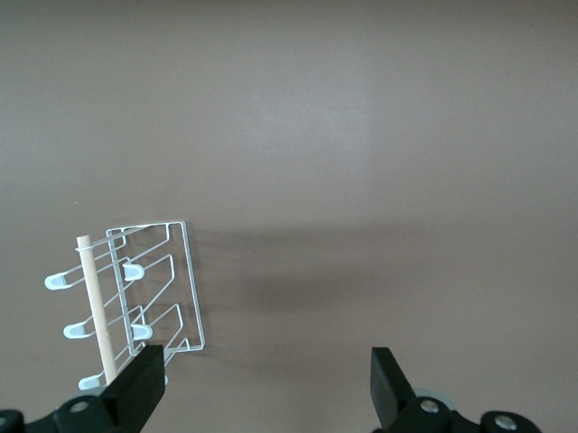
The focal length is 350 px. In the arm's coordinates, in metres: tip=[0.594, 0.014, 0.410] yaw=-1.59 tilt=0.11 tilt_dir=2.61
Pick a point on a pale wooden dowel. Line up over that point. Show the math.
Pale wooden dowel: pixel (87, 257)
Going straight down, the gripper lands at: (298, 213)
Offset right in the picture ≈ -0.249 m
Offset up in the picture ≈ -0.023 m
Picture right, in the arm's axes = (cos(yaw), sin(yaw)) = (cos(-1.59), sin(-1.59)) = (-0.019, -1.000)
Picture up, in the arm's axes = (-sin(yaw), cos(yaw)) = (1.000, -0.019)
Move = offset right × picture right + offset up × picture up = -0.249 × (-0.019, -1.000) + (-0.023) × (1.000, -0.019) = (-0.018, 0.249) m
Target = tip + move = (0.594, 0.014) + (-0.018, 0.249) = (0.576, 0.263) m
Distance to move = √((-0.018)² + 0.249²) = 0.250 m
Lined up before moving (within 0.02 m)? 0.250 ≥ 0.02, so no
